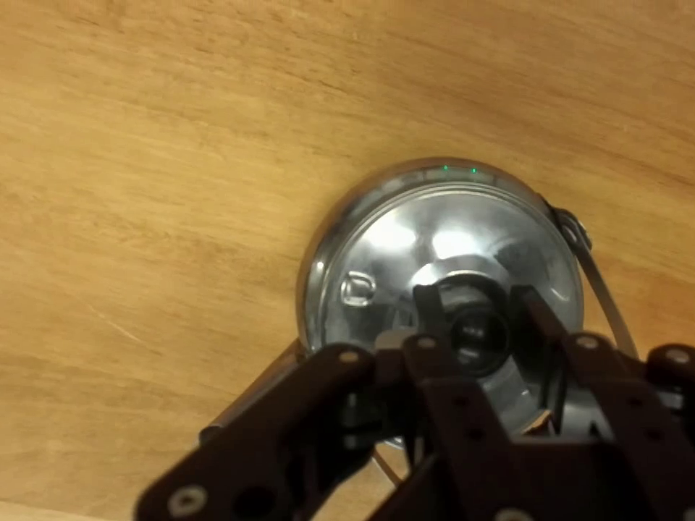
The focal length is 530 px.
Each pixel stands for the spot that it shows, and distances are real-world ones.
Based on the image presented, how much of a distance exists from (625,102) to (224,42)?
0.190 m

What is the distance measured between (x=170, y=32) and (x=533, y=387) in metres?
0.207

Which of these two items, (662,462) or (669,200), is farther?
(669,200)

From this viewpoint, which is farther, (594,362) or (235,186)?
(235,186)

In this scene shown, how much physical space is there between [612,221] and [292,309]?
0.544 feet

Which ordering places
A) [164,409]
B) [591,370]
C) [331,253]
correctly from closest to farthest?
[591,370]
[331,253]
[164,409]

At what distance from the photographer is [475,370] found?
0.530ft

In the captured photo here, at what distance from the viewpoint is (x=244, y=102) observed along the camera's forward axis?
24.3cm

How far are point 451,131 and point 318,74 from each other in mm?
66

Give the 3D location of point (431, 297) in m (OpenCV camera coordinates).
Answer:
(0.025, 0.011, 0.154)

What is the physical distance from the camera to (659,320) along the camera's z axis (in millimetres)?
270

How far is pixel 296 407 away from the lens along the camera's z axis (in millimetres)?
103

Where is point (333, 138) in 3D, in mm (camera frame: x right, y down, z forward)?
(-6, -57, 247)

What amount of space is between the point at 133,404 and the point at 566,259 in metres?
0.211

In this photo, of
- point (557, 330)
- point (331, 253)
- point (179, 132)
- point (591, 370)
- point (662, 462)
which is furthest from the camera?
point (179, 132)

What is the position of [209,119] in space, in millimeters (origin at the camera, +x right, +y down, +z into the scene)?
(-61, -64, 244)

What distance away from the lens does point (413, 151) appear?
25.0 cm

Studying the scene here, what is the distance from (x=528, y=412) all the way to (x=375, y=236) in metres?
0.077

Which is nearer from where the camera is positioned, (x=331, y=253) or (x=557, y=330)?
(x=557, y=330)

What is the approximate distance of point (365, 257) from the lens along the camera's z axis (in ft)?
0.578

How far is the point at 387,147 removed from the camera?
0.817 feet

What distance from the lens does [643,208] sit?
0.849ft

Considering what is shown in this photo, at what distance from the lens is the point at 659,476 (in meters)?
0.074
